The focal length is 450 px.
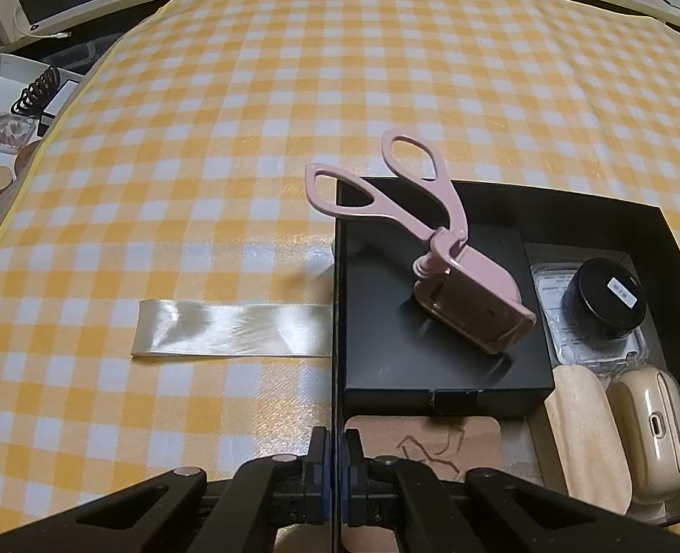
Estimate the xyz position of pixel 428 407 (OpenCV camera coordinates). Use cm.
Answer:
(4.0, 5.8, 19.2)

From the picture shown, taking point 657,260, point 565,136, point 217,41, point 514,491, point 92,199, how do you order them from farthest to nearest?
point 217,41, point 565,136, point 92,199, point 657,260, point 514,491

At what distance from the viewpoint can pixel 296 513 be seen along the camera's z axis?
0.093 meters

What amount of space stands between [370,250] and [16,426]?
23.3cm

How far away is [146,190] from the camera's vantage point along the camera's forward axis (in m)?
0.299

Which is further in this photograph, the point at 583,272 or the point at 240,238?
the point at 240,238

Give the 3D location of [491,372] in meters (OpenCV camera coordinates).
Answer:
(0.068, 0.042, 0.188)

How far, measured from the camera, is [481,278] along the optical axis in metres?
0.165

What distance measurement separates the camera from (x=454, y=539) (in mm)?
64

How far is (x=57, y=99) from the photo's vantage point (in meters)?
0.550

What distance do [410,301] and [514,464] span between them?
10.1 cm

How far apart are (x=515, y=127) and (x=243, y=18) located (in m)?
0.316

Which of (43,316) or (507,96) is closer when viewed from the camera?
(43,316)

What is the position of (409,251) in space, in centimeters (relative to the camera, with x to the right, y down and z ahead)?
(3.5, -1.3, 22.4)

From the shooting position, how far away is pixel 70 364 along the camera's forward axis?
23.0 cm

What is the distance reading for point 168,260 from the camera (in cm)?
26.9

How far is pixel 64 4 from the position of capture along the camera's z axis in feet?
1.769

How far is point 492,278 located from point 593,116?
0.295 m

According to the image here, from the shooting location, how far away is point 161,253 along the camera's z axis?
272 mm

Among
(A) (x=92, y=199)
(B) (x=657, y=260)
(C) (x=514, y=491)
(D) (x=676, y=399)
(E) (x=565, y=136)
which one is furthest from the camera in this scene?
(E) (x=565, y=136)

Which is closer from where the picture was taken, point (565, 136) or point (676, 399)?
point (676, 399)

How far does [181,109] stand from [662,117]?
479mm

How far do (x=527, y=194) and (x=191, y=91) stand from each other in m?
0.296
